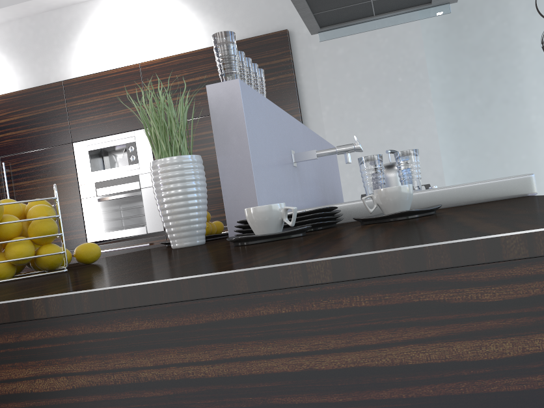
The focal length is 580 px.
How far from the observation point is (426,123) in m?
4.79

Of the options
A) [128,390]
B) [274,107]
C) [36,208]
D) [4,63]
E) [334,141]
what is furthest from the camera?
[4,63]

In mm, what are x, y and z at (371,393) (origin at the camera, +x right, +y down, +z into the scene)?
(82, 157, 476)

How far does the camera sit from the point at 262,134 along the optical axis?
180 centimetres

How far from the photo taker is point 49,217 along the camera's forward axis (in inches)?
41.9

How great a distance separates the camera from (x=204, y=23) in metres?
5.23

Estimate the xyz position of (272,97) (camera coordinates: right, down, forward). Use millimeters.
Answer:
(9, -927, 5032)

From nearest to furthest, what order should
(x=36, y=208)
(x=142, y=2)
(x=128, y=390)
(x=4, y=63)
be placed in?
(x=128, y=390)
(x=36, y=208)
(x=142, y=2)
(x=4, y=63)

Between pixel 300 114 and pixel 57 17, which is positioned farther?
pixel 57 17

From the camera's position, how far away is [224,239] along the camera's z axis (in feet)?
5.78

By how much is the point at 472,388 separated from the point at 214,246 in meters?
0.86

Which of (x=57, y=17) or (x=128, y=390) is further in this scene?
(x=57, y=17)

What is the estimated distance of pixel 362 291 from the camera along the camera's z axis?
18.8 inches

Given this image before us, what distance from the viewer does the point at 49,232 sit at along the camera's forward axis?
3.51ft

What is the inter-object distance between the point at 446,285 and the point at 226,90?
1268mm

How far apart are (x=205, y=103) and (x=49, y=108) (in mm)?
1571

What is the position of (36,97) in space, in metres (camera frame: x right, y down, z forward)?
(-2.26, -1.02, 5.57)

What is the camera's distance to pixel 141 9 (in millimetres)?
5377

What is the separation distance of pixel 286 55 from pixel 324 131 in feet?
2.39

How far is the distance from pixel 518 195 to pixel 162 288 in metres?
1.20

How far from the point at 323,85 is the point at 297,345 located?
15.3 feet

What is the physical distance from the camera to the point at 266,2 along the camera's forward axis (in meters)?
5.10

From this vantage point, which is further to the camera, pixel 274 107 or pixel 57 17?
pixel 57 17
